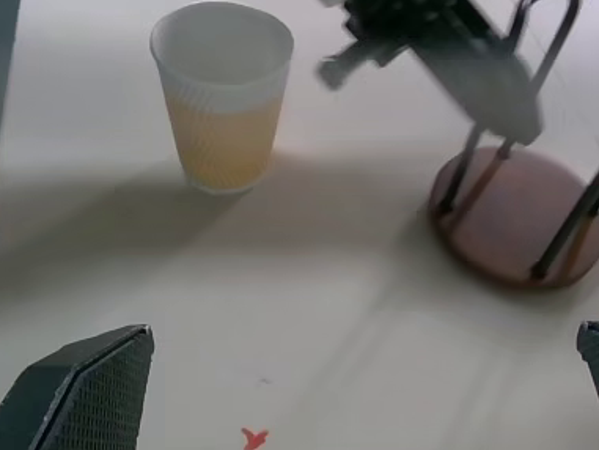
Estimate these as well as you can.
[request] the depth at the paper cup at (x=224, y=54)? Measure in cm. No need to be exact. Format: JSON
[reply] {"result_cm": 34}
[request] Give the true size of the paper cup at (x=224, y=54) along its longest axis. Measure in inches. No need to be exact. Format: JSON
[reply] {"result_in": 4}
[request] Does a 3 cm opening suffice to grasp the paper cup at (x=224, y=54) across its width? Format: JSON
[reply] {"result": false}
